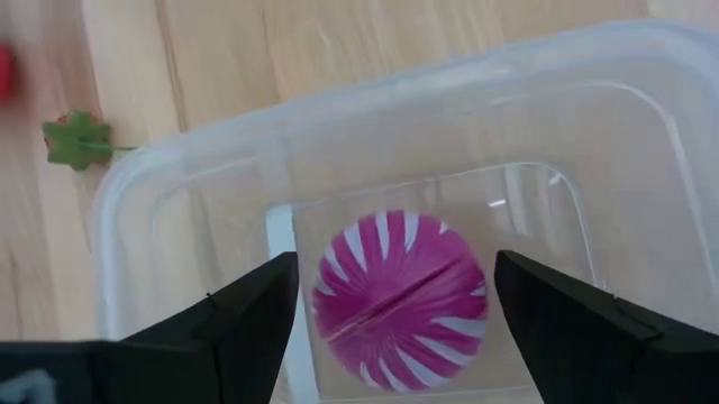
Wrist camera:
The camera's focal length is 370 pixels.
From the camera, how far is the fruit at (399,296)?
Approximately 0.099 meters

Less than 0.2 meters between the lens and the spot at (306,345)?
Yes

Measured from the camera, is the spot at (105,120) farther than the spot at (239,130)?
Yes

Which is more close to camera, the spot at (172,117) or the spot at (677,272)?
The spot at (677,272)

